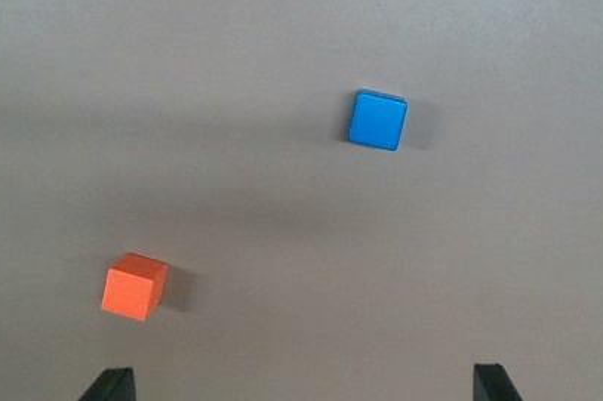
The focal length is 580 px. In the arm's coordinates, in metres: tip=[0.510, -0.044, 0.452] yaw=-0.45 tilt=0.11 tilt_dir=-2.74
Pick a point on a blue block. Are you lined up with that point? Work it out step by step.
Blue block: at (377, 126)
Where the gripper would land: (358, 144)
Gap right in the image ~ 0.019 m
Gap up in the image ~ 0.018 m
Image right, in the arm's axes = (cos(yaw), sin(yaw)) = (cos(-0.45), sin(-0.45)) = (0.900, -0.435)
Image up, in the arm's axes = (-sin(yaw), cos(yaw)) = (0.435, 0.900)
Move = gap right * image right + gap up * image up = 0.019 * (0.900, -0.435) + 0.018 * (0.435, 0.900) = (0.025, 0.008) m
Target = tip + move = (0.510, -0.044) + (0.025, 0.008) = (0.535, -0.036) m
Distance to move = sqrt(0.025**2 + 0.008**2) = 0.026 m
Lined up (within 0.02 m)? 0.026 >= 0.02, so no
